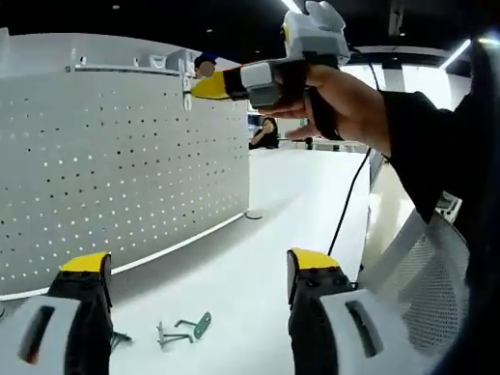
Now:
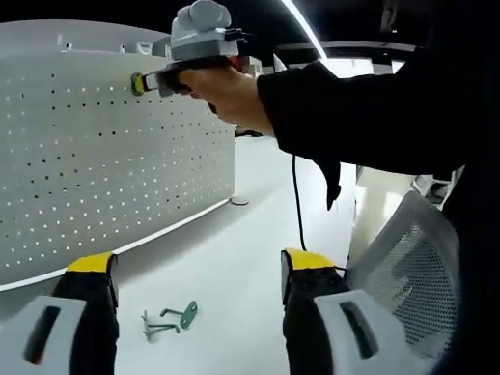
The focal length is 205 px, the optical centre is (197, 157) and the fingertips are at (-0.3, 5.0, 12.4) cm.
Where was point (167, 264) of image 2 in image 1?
[183, 277]
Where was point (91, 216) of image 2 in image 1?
[109, 231]
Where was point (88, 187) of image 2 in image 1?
[106, 202]
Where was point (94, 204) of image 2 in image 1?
[112, 219]
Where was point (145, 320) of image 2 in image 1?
[160, 330]
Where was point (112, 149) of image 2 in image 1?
[130, 166]
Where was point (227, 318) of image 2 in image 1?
[239, 328]
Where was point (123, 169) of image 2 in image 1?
[140, 186]
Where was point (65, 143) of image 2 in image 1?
[84, 161]
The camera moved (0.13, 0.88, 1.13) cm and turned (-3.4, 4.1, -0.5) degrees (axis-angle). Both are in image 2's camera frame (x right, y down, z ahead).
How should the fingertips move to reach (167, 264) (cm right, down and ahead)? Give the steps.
Same point in image 1: (183, 277)
Lens distortion: too large to triangulate
Depth ~ 32.9 cm
Right of the camera ~ -5.4 cm
Down from the camera ~ 19.1 cm
From the fingertips = (right, down, depth) - fingertips = (-5.4, 19.1, 32.9) - (-0.3, 5.0, 12.4) = (-5.1, 14.1, 20.5) cm
Would closing now pinch that exact spot? no
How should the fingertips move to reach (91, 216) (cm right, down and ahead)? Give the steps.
Same point in image 1: (109, 231)
Lens distortion: too large to triangulate
Depth ~ 31.1 cm
Right of the camera ~ -18.5 cm
Down from the camera ~ 10.3 cm
From the fingertips = (right, down, depth) - fingertips = (-18.5, 10.3, 31.1) - (-0.3, 5.0, 12.4) = (-18.2, 5.3, 18.7) cm
Would closing now pinch that exact spot? no
